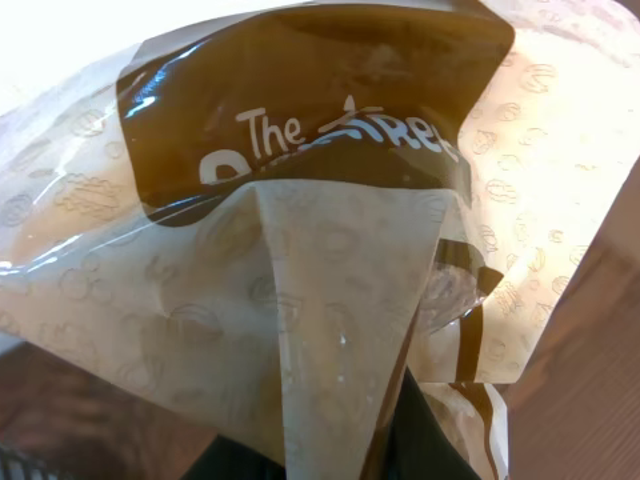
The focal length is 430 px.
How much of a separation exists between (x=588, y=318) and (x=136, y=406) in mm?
468

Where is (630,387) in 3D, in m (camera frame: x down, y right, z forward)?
(0.139, 0.293, 0.392)

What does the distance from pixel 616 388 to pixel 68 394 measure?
54.1 cm

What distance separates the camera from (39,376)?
46.7 centimetres

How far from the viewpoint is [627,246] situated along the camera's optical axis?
473mm

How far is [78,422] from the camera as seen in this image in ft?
1.428

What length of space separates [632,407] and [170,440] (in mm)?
433

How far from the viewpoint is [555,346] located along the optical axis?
1.382 feet

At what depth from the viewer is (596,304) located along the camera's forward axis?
0.440 meters

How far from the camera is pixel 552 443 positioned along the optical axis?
14.75 inches

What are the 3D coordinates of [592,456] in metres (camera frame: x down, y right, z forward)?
(0.190, 0.239, 0.365)

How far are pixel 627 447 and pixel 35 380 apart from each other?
1.896ft

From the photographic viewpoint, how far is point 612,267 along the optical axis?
461 mm

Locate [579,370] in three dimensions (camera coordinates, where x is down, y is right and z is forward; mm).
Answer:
(127, 253, 406)

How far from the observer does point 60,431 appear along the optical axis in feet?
1.418

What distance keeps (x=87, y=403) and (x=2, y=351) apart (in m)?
0.129

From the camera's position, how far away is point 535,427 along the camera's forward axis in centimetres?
38.3
